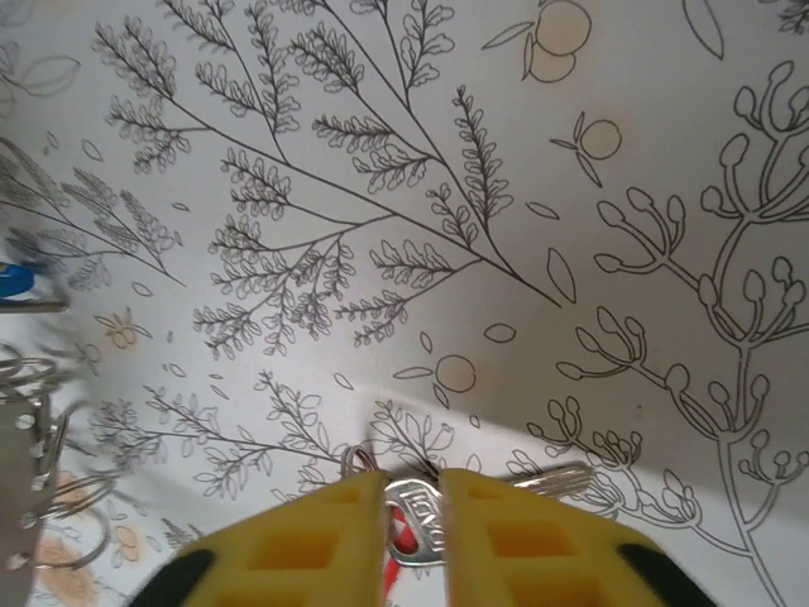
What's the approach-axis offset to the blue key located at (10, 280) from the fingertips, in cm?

Approximately 5.6 cm.

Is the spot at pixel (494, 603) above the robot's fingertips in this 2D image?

No.

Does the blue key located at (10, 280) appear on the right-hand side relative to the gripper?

No

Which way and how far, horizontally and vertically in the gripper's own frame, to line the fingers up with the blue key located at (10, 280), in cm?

Left 11.1 cm; up 2.0 cm.

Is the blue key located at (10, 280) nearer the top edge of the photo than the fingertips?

Yes.

